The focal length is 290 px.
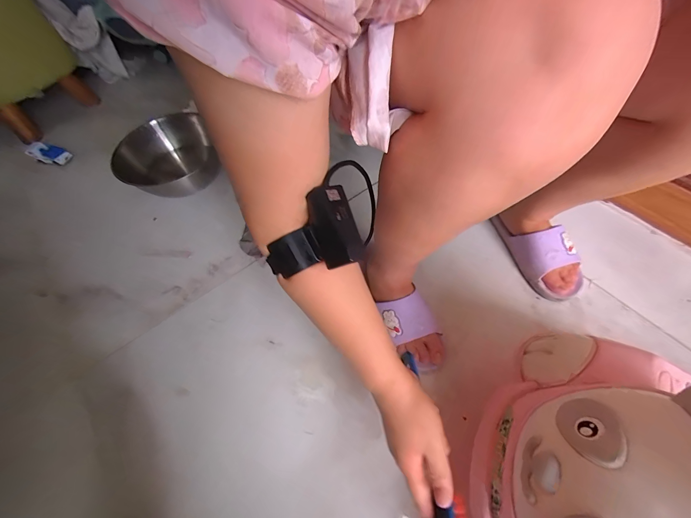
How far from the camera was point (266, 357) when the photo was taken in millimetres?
494

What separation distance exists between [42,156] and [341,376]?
2.927ft

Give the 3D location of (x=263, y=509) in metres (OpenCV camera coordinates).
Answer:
(-0.107, 0.330, 0.383)

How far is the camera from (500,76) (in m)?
0.162

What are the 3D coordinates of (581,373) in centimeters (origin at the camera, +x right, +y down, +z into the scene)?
(26.3, 12.7, 32.5)

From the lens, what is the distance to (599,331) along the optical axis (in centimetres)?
47.6

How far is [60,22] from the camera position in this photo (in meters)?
0.683

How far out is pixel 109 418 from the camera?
1.447ft

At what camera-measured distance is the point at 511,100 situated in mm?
163

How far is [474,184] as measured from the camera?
0.196 m

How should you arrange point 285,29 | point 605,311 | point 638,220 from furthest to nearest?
1. point 638,220
2. point 605,311
3. point 285,29

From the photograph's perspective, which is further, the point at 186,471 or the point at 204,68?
the point at 186,471

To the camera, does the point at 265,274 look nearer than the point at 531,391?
No

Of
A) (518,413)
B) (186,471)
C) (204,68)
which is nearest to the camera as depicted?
(204,68)

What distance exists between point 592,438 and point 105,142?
46.83 inches

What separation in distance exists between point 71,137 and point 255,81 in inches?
37.77

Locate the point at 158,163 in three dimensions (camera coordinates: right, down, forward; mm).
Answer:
(-443, -228, 692)

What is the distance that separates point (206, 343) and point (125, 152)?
1.508ft

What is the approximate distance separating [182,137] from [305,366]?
611mm

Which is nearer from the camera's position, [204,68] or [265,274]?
[204,68]

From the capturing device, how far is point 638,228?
0.597 metres

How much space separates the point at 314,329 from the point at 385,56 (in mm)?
421

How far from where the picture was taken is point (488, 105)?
0.557 feet
